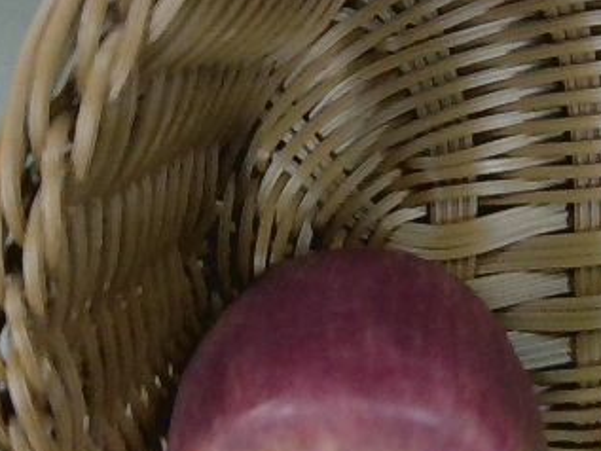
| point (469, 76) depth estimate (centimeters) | 20.1 |
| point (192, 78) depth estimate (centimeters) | 16.9 |
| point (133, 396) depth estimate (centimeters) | 18.8 |
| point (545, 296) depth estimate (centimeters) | 21.6 |
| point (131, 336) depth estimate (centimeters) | 18.9 |
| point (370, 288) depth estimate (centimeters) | 17.1 |
